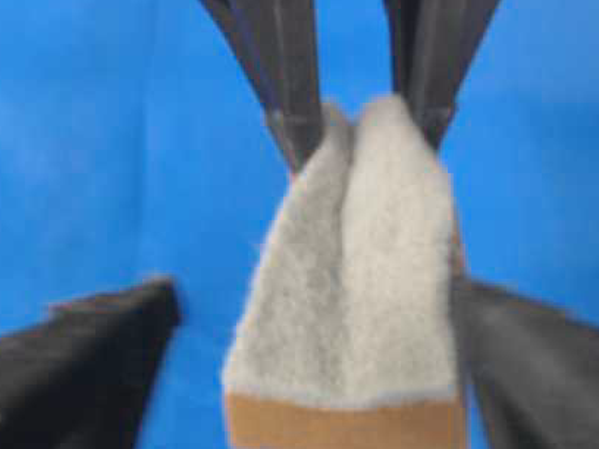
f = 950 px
what's the real distance point x=317, y=200 to point x=316, y=354
Report lengths in mm. A rough figure will do. Just the number.
=> 48
distance from camera to point x=423, y=106? Report lengths in mm. A rough figure will do. Just the number.
=> 281
what depth is point x=555, y=207 at
Report lengths in mm. A rough figure will do. Just the number.
=> 450
Quick one: point x=489, y=276 or point x=288, y=50, which is farther out from the camera?
=> point x=489, y=276
Range to point x=316, y=354? Report lengths in mm. A rough figure will do. Just the number.
=> 224
Estimate the distance between the camera and point x=317, y=200. Report lengths in mm. A rough figure will do. Just the number.
=> 255
At what distance from the camera does point x=38, y=241 appear? Report lengths in mm. A rough figure will do. Just the number.
=> 468
